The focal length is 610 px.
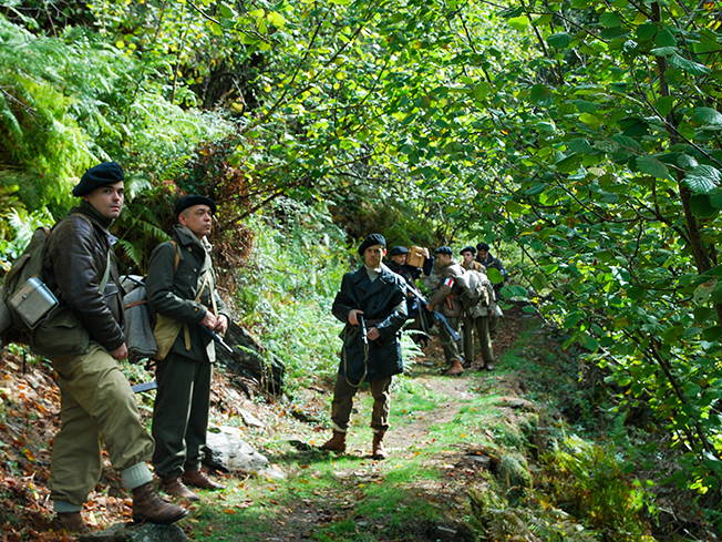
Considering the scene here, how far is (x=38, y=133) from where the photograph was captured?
7.18 metres

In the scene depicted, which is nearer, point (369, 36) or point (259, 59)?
point (369, 36)

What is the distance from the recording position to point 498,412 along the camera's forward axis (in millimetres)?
9349

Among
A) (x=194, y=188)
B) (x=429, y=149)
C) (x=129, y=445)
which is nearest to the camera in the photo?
(x=129, y=445)

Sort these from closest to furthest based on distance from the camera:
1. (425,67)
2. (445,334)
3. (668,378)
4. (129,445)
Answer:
(129,445)
(668,378)
(425,67)
(445,334)

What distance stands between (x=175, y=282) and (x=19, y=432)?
6.26 feet

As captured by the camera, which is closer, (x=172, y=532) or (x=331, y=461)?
(x=172, y=532)

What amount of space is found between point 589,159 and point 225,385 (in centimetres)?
636

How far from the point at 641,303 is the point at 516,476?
390cm

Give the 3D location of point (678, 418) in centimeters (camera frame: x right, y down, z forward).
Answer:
(230, 107, 443)

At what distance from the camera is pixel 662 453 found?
881cm

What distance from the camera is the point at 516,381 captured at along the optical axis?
1194 cm

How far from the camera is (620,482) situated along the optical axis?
7790 mm

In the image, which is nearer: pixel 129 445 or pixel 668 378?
pixel 129 445

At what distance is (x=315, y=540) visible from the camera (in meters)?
4.91

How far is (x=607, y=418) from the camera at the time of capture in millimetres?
11406

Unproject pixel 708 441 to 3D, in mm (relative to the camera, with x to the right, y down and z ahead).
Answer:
(2882, 1417, 5080)

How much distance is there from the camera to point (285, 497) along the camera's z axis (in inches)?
226

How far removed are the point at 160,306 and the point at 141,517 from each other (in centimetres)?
170

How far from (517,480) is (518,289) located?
457 centimetres

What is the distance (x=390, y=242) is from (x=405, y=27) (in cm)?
1133

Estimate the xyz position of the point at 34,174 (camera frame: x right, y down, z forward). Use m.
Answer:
(-3.88, -1.15, 7.14)

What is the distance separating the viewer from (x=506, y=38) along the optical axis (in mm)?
13054
